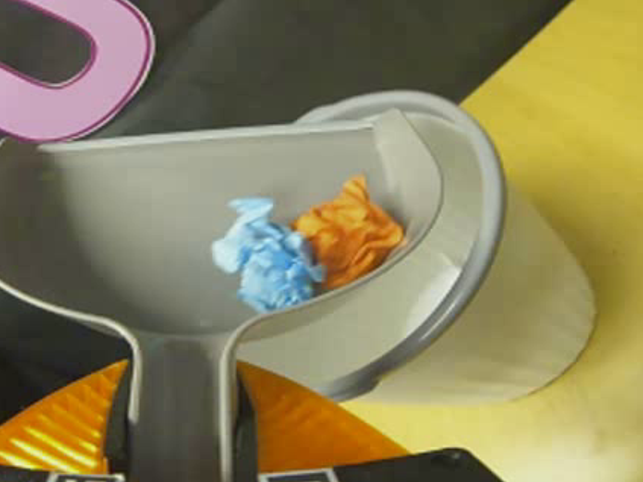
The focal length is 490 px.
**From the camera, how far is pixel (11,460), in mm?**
73 mm

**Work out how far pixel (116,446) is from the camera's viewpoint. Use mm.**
86 mm

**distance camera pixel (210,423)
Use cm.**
10.1 cm

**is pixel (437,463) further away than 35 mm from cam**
Yes

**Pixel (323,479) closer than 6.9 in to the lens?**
Yes

